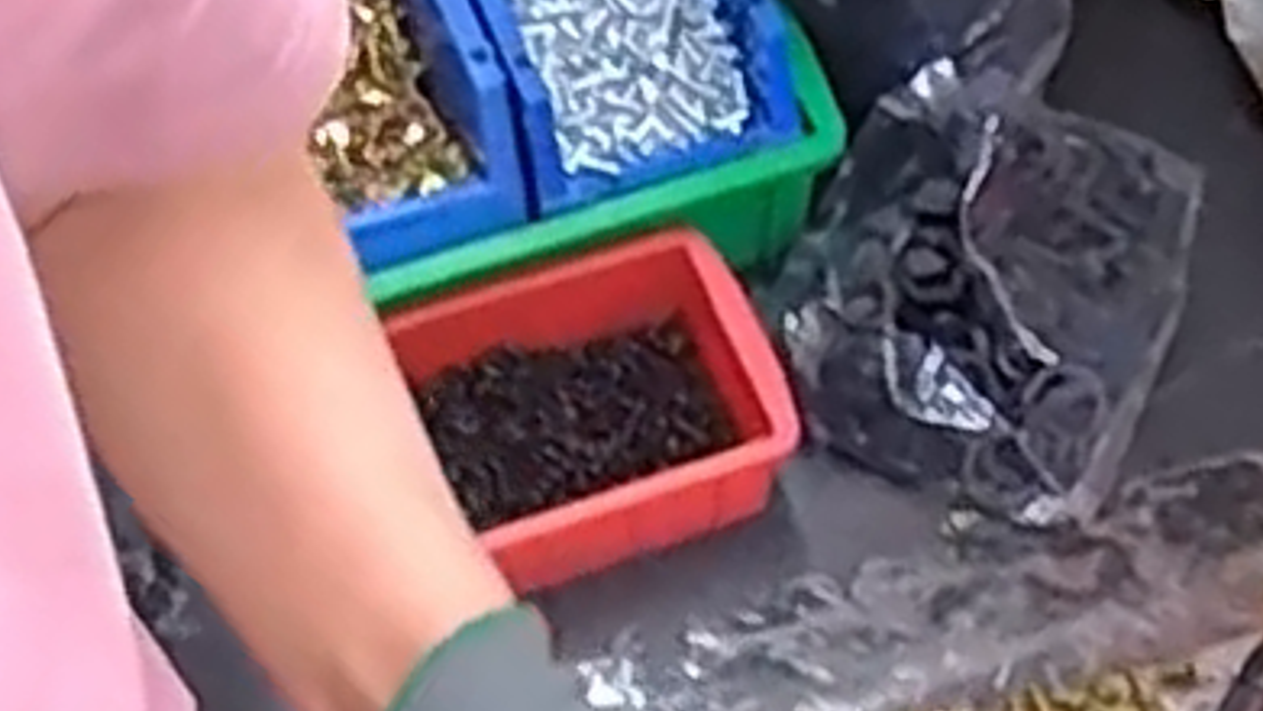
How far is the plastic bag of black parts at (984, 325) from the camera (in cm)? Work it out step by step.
Edge pixels: (1061, 110), (901, 483)
Real span: about 14.8 cm
Apparent span = sqrt((1061 - 901)^2 + (483 - 110)^2) = 406 px
Focal length: about 1930 px
Depth = focal length * real span / apparent span = 1930 * 14.8 / 406 = 70.4 cm
